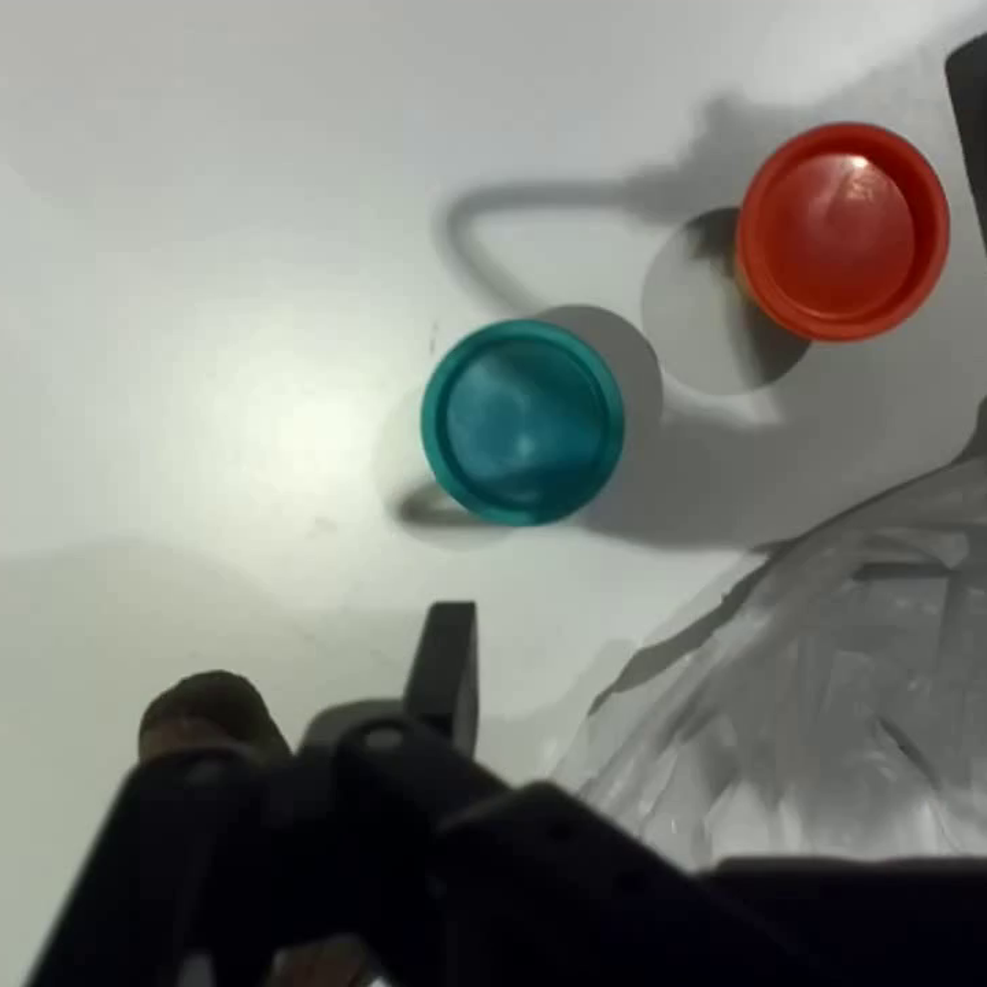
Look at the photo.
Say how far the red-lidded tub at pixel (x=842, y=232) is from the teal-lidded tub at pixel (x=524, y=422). 9.2 cm.
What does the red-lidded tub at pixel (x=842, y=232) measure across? 5.1 cm.
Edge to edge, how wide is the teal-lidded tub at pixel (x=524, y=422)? 5.1 cm.
